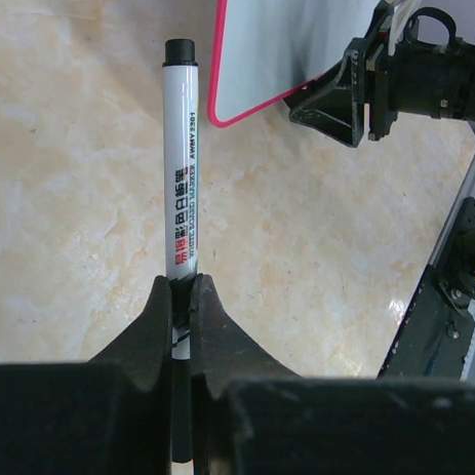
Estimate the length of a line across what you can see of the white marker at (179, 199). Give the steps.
Actual size: about 1.0 cm
Endpoints: (164, 199), (197, 199)
Size in the image = 197 - 164 = 33 px
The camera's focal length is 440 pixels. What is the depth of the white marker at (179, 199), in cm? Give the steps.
Distance from the camera = focal length * actual size / size in the image = 440 * 1.0 / 33 = 13.3 cm
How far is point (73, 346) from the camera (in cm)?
30.3
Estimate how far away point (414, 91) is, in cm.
35.9
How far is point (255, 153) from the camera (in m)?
0.444
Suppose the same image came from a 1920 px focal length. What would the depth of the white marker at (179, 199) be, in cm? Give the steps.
Distance from the camera = focal length * actual size / size in the image = 1920 * 1.0 / 33 = 58.2 cm
